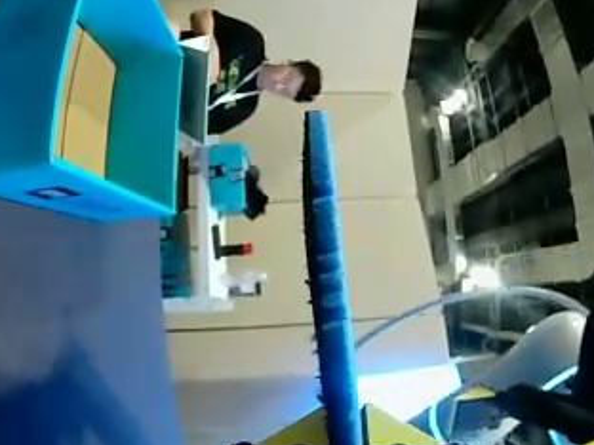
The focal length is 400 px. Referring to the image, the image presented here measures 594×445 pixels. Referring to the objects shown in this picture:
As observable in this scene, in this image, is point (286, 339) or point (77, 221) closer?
point (77, 221)

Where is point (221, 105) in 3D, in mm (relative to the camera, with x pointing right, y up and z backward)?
(-360, 545, -1810)

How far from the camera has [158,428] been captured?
30.37 inches

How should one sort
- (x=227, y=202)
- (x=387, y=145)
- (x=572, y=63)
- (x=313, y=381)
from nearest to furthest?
1. (x=227, y=202)
2. (x=313, y=381)
3. (x=387, y=145)
4. (x=572, y=63)

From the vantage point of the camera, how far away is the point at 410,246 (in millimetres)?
2367

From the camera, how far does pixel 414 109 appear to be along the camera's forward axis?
19.031 ft

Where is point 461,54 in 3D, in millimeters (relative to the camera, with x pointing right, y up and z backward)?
(2410, 2623, -5391)

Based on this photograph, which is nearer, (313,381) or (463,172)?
(313,381)

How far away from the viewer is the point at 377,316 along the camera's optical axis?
2211 mm

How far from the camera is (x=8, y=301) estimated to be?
0.37 metres

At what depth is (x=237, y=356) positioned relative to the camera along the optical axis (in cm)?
208.5

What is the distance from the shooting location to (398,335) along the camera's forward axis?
82.93 inches

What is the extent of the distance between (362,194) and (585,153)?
2709 mm

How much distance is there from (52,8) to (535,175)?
4925 millimetres

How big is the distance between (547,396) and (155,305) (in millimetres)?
833

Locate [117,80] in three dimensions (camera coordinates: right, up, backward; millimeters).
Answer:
(-343, 267, -672)

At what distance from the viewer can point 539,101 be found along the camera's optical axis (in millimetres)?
3929

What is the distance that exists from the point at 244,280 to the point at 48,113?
5.647 feet

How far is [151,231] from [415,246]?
5.964 ft

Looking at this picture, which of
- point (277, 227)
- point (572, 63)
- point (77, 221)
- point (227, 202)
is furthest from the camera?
point (572, 63)

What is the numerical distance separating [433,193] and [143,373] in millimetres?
5709

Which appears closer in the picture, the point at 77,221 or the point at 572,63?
the point at 77,221

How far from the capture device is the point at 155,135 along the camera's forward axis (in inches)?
25.92
